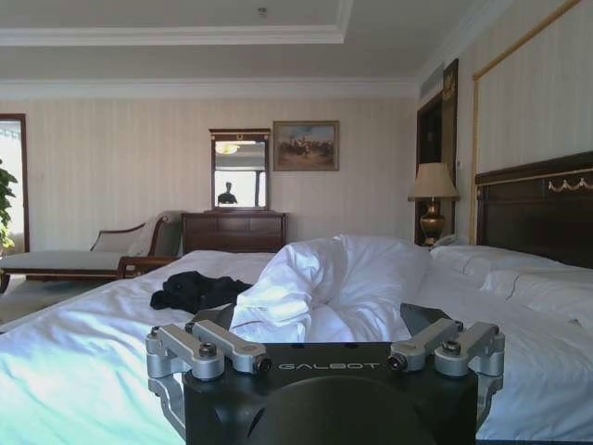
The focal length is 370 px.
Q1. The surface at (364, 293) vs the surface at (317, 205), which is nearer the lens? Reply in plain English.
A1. Measured from the camera, the closer of the surface at (364, 293) and the surface at (317, 205) is the surface at (364, 293).

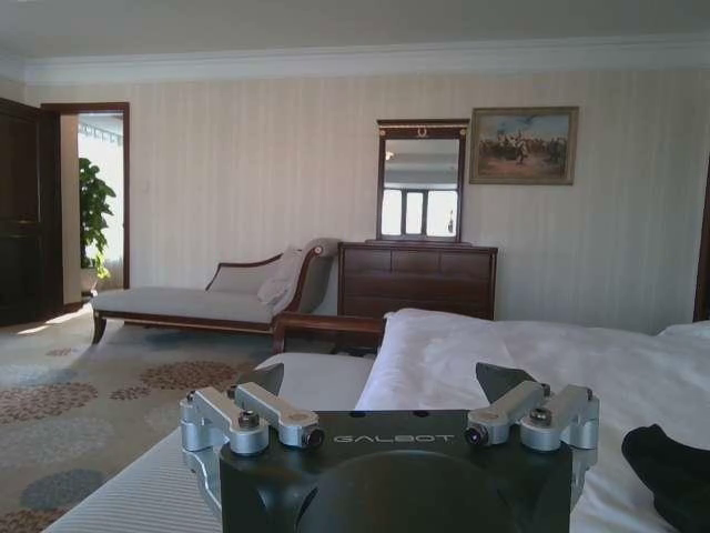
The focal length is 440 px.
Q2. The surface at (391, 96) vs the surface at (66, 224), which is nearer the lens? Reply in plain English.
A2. Measured from the camera, the closer of the surface at (391, 96) and the surface at (66, 224) is the surface at (391, 96).

